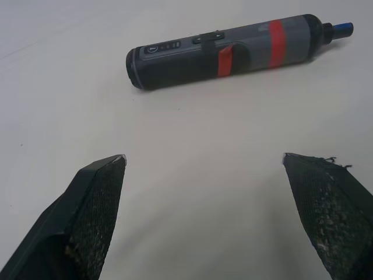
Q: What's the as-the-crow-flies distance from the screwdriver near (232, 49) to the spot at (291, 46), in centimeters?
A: My estimate is 4.1cm.
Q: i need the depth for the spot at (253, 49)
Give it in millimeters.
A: Roughly 163mm.
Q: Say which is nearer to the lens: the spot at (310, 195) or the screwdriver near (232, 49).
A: The spot at (310, 195).
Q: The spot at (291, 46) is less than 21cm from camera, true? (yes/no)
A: yes
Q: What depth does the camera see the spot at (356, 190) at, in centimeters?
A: It's roughly 6.4cm from the lens.
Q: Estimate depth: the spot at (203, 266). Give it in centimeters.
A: 9.0cm.
